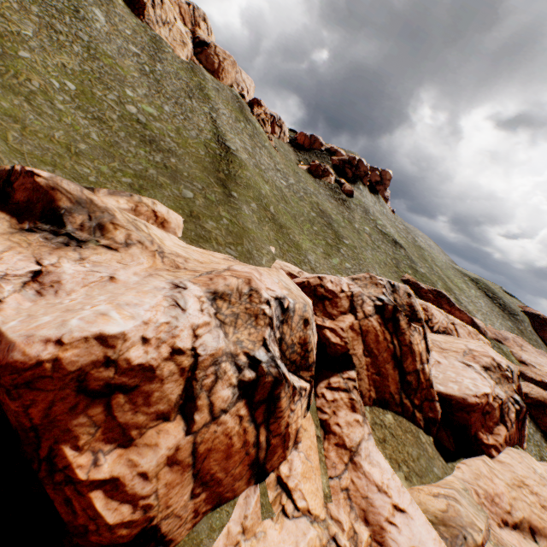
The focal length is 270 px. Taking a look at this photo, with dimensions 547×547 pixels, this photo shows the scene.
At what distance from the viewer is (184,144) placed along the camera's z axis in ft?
109

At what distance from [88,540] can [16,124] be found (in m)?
25.2

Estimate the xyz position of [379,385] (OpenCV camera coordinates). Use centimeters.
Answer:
(861, 903, 2214)

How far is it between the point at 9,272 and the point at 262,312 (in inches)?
418

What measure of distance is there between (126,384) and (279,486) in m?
9.80

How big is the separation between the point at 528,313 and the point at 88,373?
9729cm

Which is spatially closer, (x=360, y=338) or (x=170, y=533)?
(x=170, y=533)

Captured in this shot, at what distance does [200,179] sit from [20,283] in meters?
22.3

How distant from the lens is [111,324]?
8.63m

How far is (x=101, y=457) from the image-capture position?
27.7 feet

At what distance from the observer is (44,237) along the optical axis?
13742 mm

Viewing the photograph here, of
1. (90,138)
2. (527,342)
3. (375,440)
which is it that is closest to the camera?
(375,440)

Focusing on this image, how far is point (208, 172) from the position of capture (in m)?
32.4

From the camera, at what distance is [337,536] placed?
42.8ft

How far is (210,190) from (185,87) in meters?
24.5

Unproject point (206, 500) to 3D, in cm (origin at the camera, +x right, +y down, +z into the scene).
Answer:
(-274, 928, 1119)

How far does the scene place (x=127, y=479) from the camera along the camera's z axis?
28.0 feet

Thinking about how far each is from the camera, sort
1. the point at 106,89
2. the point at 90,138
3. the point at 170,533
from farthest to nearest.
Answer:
the point at 106,89 > the point at 90,138 > the point at 170,533

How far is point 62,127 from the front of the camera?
22672 mm

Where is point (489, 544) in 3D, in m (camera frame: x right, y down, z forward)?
(13.78, 17.33, 17.47)

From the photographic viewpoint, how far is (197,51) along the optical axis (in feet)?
180

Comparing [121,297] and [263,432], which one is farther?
[263,432]

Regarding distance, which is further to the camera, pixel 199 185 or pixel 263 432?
pixel 199 185
